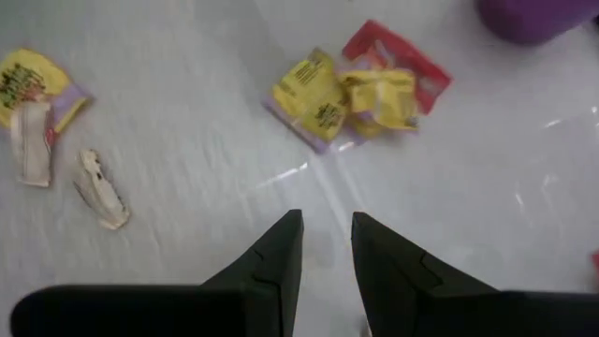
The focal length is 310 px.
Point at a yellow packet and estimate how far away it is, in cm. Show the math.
Location: (309, 94)
Opposite edges: (290, 70), (342, 124)
Apparent span = √((342 − 290)² + (124 − 70)²) = 75 px
Actual span ≈ 7.4 cm
Distance from the camera = focal length × actual span ÷ apparent span = 310 × 7.4 ÷ 75 = 30.6 cm
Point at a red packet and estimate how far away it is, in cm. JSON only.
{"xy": [413, 60], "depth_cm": 31.6}
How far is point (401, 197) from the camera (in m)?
0.294
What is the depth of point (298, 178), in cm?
28.8
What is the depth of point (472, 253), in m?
0.290
